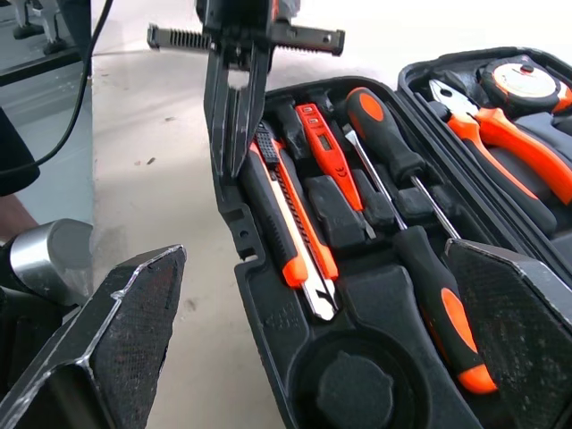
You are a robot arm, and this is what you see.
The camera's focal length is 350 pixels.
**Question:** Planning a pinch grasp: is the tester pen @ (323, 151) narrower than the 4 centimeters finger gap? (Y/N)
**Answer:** Y

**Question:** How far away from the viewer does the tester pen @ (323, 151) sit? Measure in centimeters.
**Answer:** 23.4 centimeters from the camera.

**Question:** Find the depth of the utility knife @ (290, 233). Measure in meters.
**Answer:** Roughly 0.193 meters.

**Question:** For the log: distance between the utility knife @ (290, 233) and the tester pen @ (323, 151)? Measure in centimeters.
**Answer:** About 7.0 centimeters apart.

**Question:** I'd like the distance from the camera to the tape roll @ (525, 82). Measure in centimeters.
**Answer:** The depth is 25.5 centimeters.

